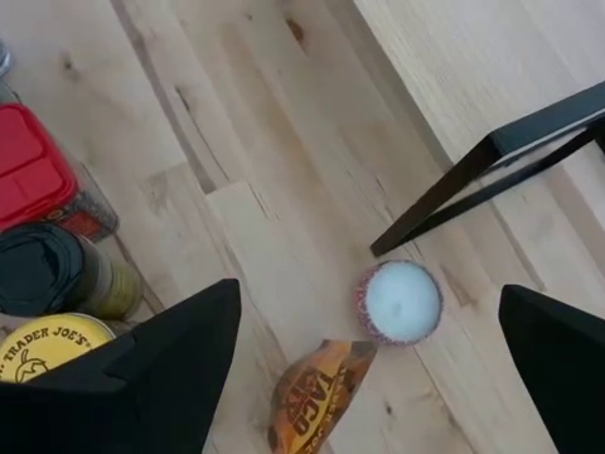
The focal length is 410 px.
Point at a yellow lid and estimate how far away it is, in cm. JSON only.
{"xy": [59, 336], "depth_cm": 17.5}
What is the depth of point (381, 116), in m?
0.361
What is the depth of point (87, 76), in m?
0.321
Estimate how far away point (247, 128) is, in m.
0.334
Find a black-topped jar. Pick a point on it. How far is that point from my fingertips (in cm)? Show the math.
Where the fingertips would meet: pixel (374, 299), depth: about 10.9 cm
Black-topped jar: pixel (46, 275), depth: about 18.3 cm
Forward = object depth - fingertip depth = 18.3 - 10.9 = 7.4 cm
Right of the fingertips: about -14.1 cm
Down from the fingertips: about 0.2 cm
Total distance = sqrt(forward^2 + right^2 + down^2) = sqrt(7.4^2 + (-14.1)^2 + 0.2^2) = 15.9 cm
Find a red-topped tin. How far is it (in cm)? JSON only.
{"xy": [23, 187], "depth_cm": 21.3}
